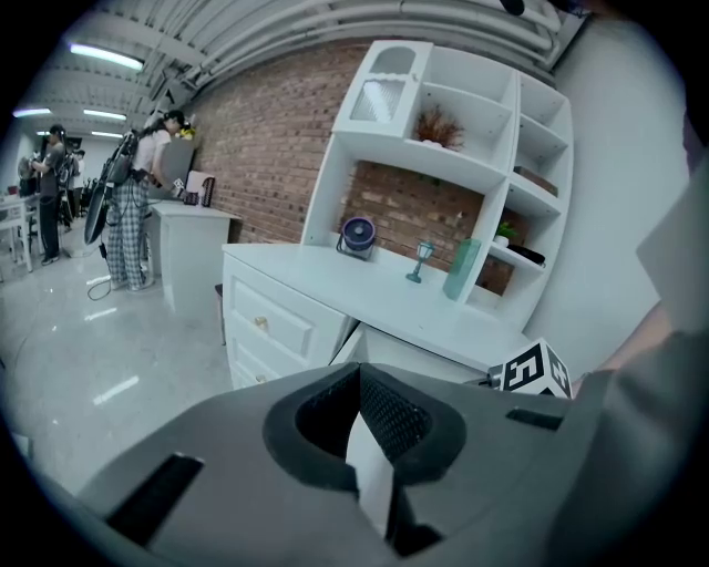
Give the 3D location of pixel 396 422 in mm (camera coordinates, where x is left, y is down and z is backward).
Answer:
(-19, 66, -64)

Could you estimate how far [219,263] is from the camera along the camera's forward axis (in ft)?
3.679

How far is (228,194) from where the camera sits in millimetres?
1180

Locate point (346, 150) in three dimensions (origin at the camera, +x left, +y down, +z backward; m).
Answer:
(0.049, -0.635, -0.687)

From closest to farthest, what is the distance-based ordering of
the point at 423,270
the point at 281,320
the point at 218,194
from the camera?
the point at 281,320 < the point at 423,270 < the point at 218,194

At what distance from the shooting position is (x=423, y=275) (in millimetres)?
787

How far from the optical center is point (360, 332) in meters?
0.316

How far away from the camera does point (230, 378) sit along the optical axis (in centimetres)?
75.8

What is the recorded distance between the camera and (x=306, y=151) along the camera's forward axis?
0.917m

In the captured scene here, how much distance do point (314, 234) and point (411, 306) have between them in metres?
0.570

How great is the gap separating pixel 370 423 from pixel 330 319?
230 millimetres

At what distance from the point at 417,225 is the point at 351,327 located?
71.6cm

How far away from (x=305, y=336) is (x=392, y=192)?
831mm

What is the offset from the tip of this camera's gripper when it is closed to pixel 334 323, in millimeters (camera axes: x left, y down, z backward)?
(50, 27, -198)

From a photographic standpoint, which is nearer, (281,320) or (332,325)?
(332,325)

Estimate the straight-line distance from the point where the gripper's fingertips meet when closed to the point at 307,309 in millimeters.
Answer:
236

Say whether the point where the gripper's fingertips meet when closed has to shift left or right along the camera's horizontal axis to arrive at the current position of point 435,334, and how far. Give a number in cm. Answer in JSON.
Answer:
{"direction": "right", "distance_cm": 14.1}

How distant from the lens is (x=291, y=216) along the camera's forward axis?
3.423 ft

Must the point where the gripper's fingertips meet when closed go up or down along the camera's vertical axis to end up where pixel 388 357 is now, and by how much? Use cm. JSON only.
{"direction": "down", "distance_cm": 10.9}

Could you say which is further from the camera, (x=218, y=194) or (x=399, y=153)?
(x=218, y=194)

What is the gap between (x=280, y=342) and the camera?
0.370m

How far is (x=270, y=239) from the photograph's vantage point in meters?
1.129

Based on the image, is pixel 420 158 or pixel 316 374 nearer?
pixel 316 374

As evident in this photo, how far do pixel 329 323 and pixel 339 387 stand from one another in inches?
9.19

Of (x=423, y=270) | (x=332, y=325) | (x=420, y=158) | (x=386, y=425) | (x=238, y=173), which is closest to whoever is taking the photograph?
(x=386, y=425)

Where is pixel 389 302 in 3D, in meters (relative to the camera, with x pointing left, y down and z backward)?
(-0.075, 0.049, -0.374)

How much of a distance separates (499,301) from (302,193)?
1.287 m
